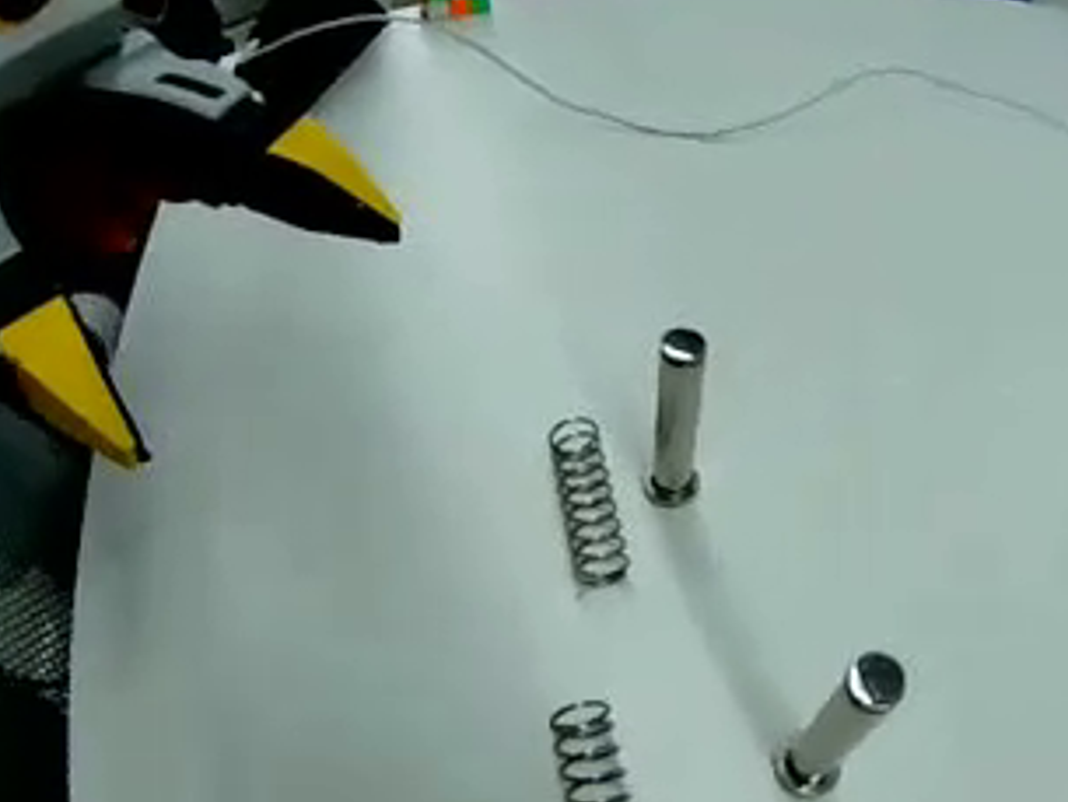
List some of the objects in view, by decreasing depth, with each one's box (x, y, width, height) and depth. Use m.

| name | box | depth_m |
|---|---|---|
| metal spring | [546, 417, 84, 171] | 0.214 |
| silver metal pin | [644, 329, 63, 179] | 0.212 |
| silver metal pin | [774, 651, 133, 147] | 0.158 |

